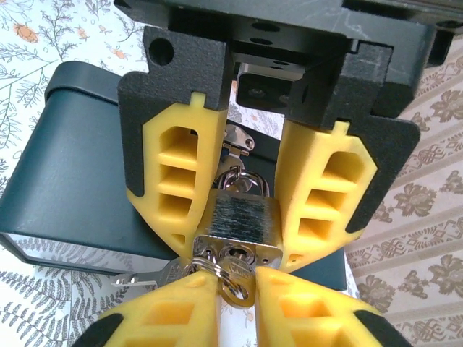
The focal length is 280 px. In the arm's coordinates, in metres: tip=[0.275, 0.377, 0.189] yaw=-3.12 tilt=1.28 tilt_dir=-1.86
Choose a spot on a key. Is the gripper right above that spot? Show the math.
Key: pixel (177, 267)
Going straight down, the gripper lands at: (237, 280)
Gap right in the image: about -0.012 m
Gap up in the image: about 0.007 m
Image right, in the arm's axes = (cos(yaw), sin(yaw)) = (cos(-3.12), sin(-3.12)) = (-1.000, -0.022)
Image up, in the arm's axes = (-sin(yaw), cos(yaw)) = (0.022, -1.000)
Move = gap right * image right + gap up * image up = -0.012 * (-1.000, -0.022) + 0.007 * (0.022, -1.000) = (0.012, -0.007) m
Target = tip + move = (0.275, 0.377) + (0.012, -0.007) = (0.287, 0.370) m
Length of the move = sqrt(0.012^2 + (-0.007)^2) = 0.014 m
Lined up (within 0.02 m)? 0.014 < 0.02, so yes
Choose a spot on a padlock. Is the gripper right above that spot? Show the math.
Padlock: pixel (240, 225)
Going straight down, the gripper lands at: (237, 280)
Gap right in the image: about -0.006 m
Gap up in the image: about 0.015 m
Image right, in the arm's axes = (cos(yaw), sin(yaw)) = (cos(-3.12), sin(-3.12)) = (-1.000, -0.022)
Image up, in the arm's axes = (-sin(yaw), cos(yaw)) = (0.022, -1.000)
Move = gap right * image right + gap up * image up = -0.006 * (-1.000, -0.022) + 0.015 * (0.022, -1.000) = (0.006, -0.015) m
Target = tip + move = (0.275, 0.377) + (0.006, -0.015) = (0.281, 0.362) m
Length of the move = sqrt(0.006^2 + (-0.015)^2) = 0.016 m
Lined up (within 0.02 m)? 0.016 < 0.02, so yes
